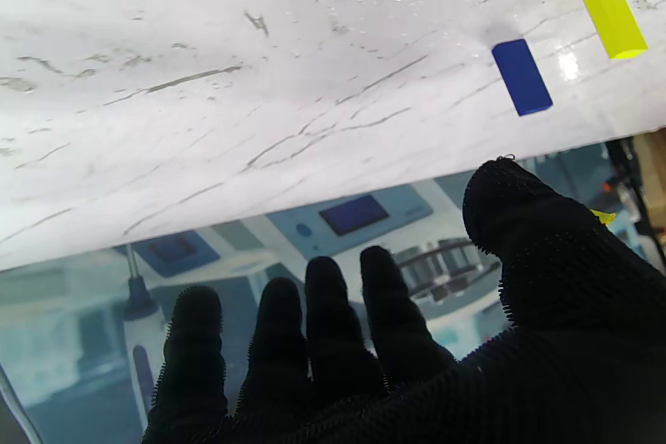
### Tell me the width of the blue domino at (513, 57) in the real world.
2.0 centimeters

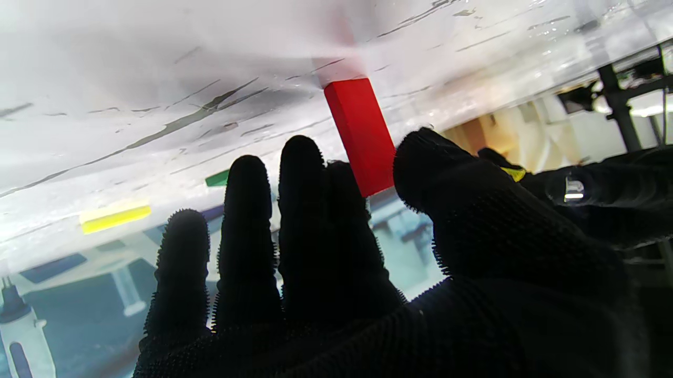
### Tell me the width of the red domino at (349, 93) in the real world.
1.7 centimeters

